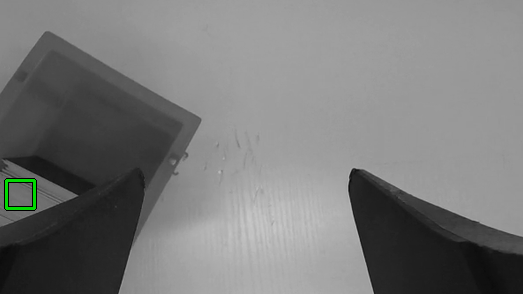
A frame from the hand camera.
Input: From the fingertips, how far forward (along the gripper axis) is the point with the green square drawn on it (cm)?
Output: Around 3.5 centimeters to go.
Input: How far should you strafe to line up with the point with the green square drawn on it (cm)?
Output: 15.0 centimeters left to line up with the point with the green square drawn on it.
